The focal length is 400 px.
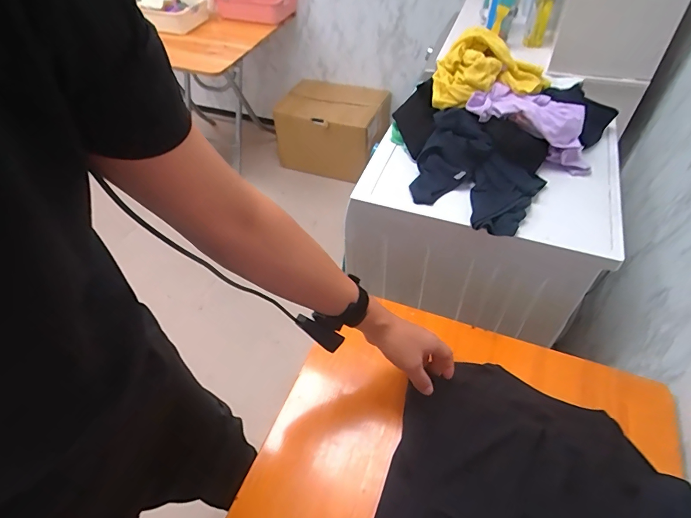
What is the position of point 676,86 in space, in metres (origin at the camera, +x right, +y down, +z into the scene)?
(0.805, -0.419, 0.981)

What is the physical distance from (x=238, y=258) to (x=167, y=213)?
9.0 cm

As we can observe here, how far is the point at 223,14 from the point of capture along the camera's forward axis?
69.91 inches

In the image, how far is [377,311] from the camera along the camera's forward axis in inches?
22.24

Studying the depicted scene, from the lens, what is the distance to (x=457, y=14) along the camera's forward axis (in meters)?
1.461

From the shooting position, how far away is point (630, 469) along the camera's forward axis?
0.566 m

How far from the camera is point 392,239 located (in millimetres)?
888

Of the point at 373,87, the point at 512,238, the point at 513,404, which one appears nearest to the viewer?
the point at 513,404

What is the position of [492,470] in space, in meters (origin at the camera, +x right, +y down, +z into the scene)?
(0.213, 0.308, 0.587)

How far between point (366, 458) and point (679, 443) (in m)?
0.479

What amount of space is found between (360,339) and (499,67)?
0.644m

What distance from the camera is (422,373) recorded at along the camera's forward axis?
598 mm

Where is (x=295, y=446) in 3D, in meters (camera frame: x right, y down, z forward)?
(-0.080, 0.299, 0.643)

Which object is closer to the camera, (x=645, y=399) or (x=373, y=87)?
(x=645, y=399)

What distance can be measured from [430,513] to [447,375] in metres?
0.195

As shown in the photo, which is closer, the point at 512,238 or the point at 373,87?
the point at 512,238

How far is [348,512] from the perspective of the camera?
56.9 centimetres

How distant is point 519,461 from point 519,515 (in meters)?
0.071

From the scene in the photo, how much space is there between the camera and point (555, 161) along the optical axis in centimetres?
90.0

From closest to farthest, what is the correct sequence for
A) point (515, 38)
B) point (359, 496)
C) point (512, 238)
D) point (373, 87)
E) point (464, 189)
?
point (359, 496) → point (512, 238) → point (464, 189) → point (515, 38) → point (373, 87)

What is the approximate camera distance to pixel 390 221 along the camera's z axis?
2.829 feet

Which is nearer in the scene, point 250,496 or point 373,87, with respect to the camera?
point 250,496

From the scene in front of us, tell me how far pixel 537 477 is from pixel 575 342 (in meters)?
0.511
